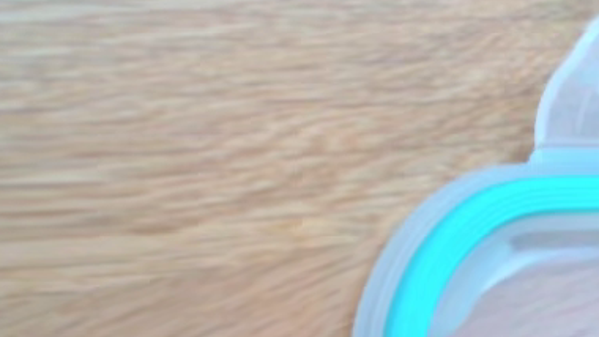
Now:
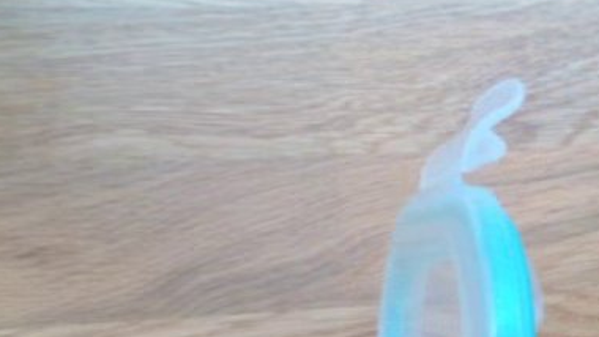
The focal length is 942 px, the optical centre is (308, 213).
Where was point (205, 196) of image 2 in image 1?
out of view
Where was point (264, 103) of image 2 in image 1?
[150, 151]
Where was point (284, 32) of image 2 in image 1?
out of view
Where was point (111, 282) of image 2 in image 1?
out of view
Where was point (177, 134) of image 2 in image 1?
out of view
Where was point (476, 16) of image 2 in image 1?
out of view
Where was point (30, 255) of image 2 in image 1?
out of view
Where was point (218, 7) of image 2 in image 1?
out of view
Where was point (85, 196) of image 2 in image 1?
out of view
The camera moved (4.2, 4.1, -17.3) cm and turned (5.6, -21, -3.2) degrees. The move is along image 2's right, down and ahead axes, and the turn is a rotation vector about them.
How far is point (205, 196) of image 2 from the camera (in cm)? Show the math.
In image 1: out of view, so can't triangulate
Depth ≈ 30.1 cm
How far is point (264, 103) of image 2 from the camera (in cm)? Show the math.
In image 1: (150, 151)
Lens distortion: small
Corrected for the turn = (150, 151) rotated by (-5.6, 21, 3.2) degrees = (500, 245)
Disparity in x = 500 - 264 = 236 px
Pixels from centre = 500 - 308 = 192 px
Depth = (focal length × move right - pixels from centre × move ahead) / disparity = (942 × 4.2 - 192 × (-17.3)) / 236 = (3956.4 - (-3321.6)) / 236 = 7278 / 236 = 30.8 cm
